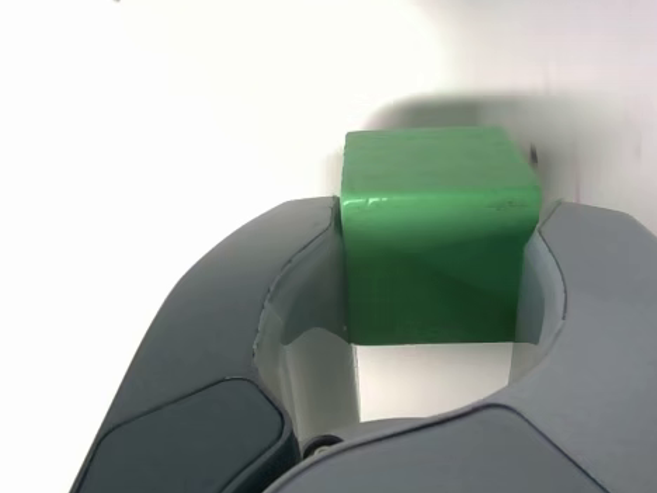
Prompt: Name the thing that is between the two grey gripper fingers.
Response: A green block

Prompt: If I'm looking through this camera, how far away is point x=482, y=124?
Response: 6.9 in

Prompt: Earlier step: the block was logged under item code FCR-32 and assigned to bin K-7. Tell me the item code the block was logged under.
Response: FCR-32

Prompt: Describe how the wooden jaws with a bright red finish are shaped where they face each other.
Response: The jaws are not bright red wood; they are grey and look smooth, with curved inner edges.

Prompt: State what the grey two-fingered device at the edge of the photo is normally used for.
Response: Gripping and holding objects

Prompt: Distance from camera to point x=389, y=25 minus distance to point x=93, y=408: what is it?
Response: -3.6 in

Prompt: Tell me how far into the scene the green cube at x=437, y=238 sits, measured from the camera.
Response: 4.1 in

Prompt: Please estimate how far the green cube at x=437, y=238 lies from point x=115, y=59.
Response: 5.2 in

